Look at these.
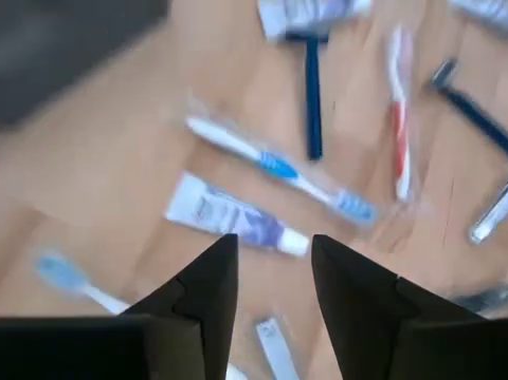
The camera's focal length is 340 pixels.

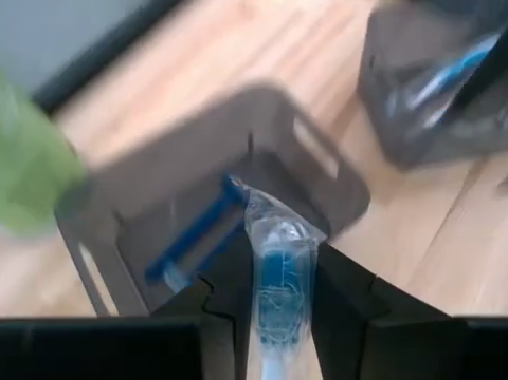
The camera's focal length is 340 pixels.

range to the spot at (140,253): 11.9 in
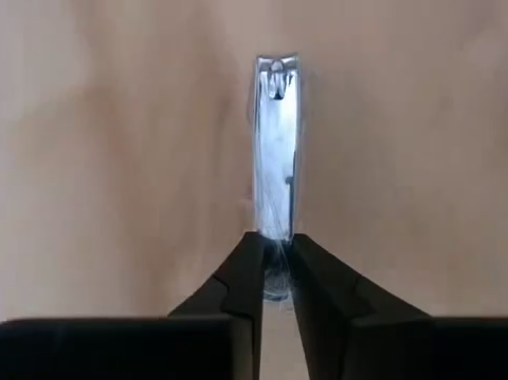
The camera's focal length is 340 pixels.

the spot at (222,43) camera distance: 4.9 in
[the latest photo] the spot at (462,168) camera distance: 4.6 in
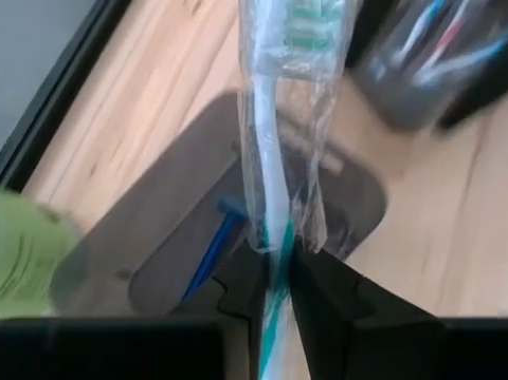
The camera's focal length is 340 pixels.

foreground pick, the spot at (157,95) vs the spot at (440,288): the spot at (440,288)
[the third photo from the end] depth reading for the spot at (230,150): 13.0 in
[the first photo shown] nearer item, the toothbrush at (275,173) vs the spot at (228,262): the spot at (228,262)
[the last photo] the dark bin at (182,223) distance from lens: 11.8 in
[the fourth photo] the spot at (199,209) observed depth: 11.9 in
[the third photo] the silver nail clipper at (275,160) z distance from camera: 4.3 in
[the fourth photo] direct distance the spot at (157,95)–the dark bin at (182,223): 5.6 in
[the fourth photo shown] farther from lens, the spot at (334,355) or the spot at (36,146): the spot at (36,146)
